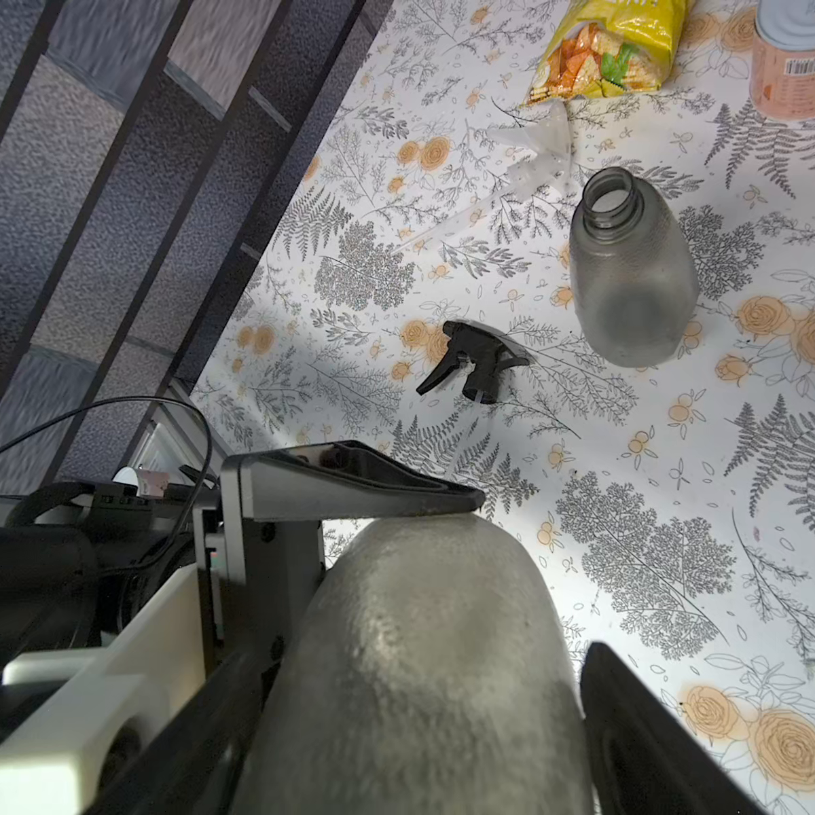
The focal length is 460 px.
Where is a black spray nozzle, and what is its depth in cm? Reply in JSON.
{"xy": [473, 352], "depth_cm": 41.8}
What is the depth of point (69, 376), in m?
0.605
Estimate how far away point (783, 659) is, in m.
0.277
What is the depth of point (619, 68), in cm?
37.9
